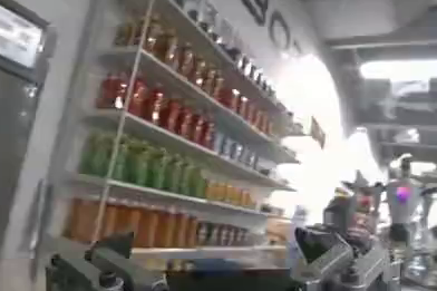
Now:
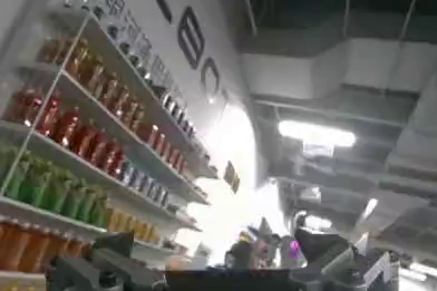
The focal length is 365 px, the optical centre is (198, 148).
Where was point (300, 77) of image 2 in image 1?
[377, 10]
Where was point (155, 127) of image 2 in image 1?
[235, 92]
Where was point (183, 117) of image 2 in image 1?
[261, 77]
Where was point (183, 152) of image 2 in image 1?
[266, 113]
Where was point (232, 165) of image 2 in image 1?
[316, 119]
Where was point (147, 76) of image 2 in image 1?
[219, 40]
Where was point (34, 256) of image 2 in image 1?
[146, 232]
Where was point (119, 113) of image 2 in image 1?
[199, 82]
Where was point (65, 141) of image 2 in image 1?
[155, 118]
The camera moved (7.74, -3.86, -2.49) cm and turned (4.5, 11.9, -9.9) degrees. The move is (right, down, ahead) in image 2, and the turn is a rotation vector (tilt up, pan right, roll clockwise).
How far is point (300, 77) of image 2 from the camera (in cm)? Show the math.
Same point in image 1: (377, 10)
Lens distortion: small
Without the rotation = (377, 10) rotated by (-4.5, -11.9, 9.9) degrees = (304, 74)
Shift in x = 304 − 300 = 4 px, too small to triangulate
Depth ≈ 412.2 cm
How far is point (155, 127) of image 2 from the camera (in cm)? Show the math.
Same point in image 1: (235, 92)
Lens distortion: small
Without the rotation = (235, 92) rotated by (-4.5, -11.9, 9.9) degrees = (166, 122)
Shift in x = 166 − 155 = 11 px
Pixels from centre = 166 − 198 = -32 px
Depth = (focal length × move right − pixels from centre × move ahead) / shift = (365 × 7.74 − (-32) × (-2.49)) / 11 = (2825.1 − 79.68) / 11 = 2745.42 / 11 = 249.6 cm
